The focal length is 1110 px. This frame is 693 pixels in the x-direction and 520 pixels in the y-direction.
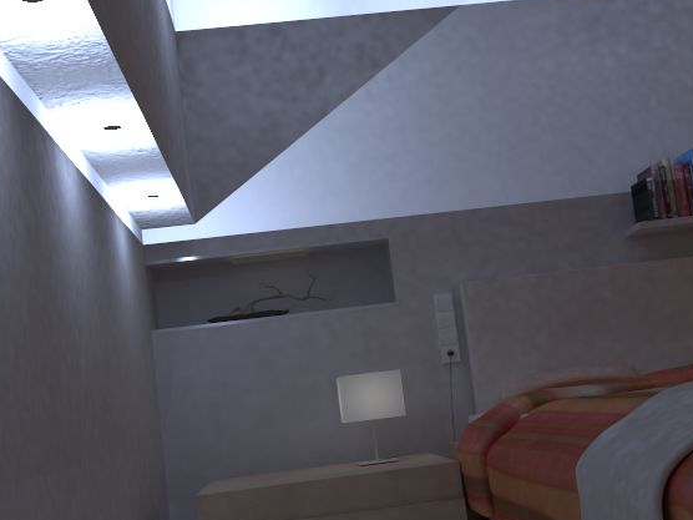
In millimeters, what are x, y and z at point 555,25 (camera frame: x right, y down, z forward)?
(911, -1021, 4809)

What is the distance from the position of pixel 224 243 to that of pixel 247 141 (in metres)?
0.44

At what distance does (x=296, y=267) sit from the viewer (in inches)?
193

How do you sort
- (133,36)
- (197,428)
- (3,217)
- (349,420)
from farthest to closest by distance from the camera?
(197,428), (349,420), (133,36), (3,217)

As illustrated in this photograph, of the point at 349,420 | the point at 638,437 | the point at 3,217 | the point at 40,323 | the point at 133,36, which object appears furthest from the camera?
the point at 349,420

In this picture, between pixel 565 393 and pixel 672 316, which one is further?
pixel 672 316

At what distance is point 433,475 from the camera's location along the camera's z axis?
11.7 ft

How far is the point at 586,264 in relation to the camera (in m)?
4.67

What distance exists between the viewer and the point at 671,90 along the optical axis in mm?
4796

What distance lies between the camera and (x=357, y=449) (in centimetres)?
451

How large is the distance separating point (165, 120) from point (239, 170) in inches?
40.0

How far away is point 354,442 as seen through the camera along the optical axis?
14.8 feet

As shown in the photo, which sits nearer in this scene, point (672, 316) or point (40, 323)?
point (40, 323)

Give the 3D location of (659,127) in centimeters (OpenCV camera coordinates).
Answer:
(136, -57, 477)

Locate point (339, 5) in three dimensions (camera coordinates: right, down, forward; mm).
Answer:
(-29, -1095, 4771)

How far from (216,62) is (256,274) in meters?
0.93

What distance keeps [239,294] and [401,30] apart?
135 centimetres

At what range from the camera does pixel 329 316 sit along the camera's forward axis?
458cm

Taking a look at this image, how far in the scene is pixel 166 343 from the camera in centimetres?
453

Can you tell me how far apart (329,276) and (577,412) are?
2.27 m

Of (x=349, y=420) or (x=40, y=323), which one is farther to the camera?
(x=349, y=420)

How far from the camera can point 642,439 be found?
197cm

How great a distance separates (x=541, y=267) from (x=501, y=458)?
1668 millimetres
